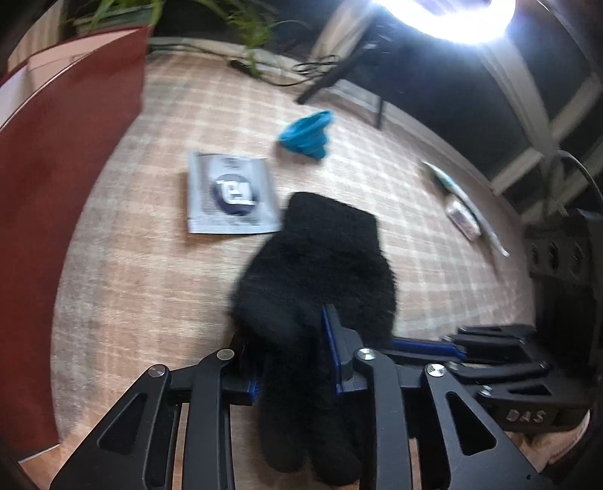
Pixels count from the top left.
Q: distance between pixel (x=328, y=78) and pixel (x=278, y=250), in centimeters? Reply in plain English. They're about 29.0 cm apart.
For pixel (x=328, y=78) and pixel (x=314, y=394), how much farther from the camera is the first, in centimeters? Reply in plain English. Pixel (x=328, y=78) sits 16.7 cm further back.
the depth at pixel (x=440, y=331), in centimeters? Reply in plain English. That's 20.4 cm.
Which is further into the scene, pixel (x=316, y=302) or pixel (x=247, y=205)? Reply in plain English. Pixel (x=247, y=205) is deeper.
